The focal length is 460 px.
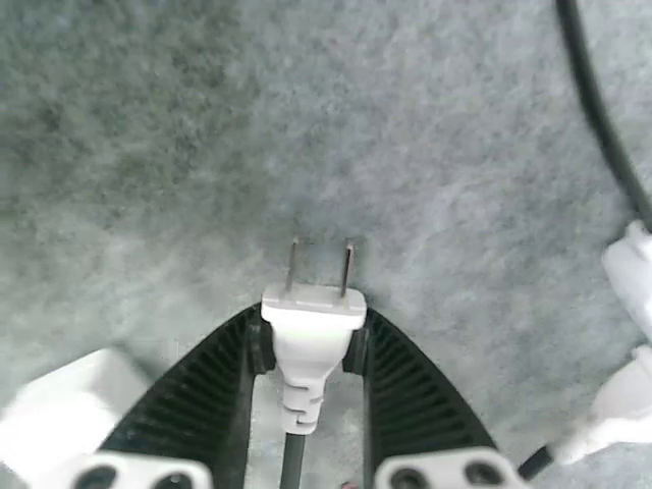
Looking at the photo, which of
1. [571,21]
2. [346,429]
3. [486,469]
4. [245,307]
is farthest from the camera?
[346,429]

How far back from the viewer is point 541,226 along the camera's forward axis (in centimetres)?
12.0

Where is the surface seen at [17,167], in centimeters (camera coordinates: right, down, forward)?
(-7.4, -1.8, 10.7)

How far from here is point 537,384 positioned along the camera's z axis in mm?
141

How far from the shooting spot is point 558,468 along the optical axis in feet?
0.504

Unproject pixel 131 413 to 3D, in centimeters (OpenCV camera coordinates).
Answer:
(-3.8, 3.2, 8.7)

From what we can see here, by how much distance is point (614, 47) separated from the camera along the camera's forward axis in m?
0.104

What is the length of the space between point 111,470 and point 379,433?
0.152 feet

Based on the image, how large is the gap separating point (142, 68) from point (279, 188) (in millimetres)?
39

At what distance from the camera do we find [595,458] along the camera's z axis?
152 mm

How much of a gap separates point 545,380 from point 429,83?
96 millimetres

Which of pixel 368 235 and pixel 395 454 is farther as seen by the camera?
pixel 368 235

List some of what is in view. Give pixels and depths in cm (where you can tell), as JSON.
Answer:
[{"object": "black cable", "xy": [591, 93]}, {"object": "grey carpet", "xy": [154, 131], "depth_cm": 10.6}, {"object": "white two-prong plug", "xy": [311, 318], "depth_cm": 11.4}]

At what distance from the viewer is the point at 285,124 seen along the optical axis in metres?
0.107

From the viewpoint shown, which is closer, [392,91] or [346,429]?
[392,91]

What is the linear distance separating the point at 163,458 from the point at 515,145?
100 mm

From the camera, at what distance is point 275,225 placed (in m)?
0.116

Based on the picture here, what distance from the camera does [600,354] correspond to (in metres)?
0.137
